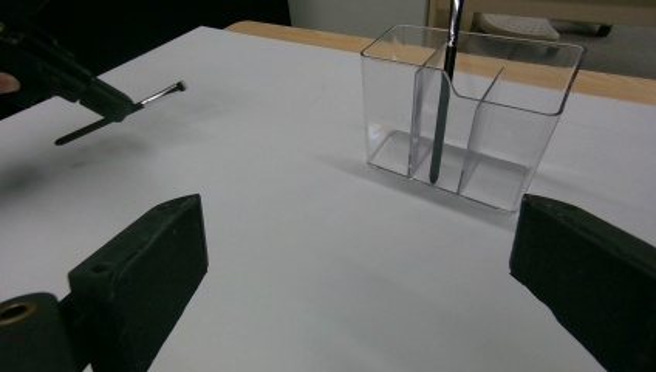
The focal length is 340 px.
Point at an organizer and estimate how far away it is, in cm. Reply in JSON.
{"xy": [509, 89], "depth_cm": 24.5}
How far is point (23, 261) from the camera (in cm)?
26.6
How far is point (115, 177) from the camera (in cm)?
33.1
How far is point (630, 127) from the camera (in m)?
0.29
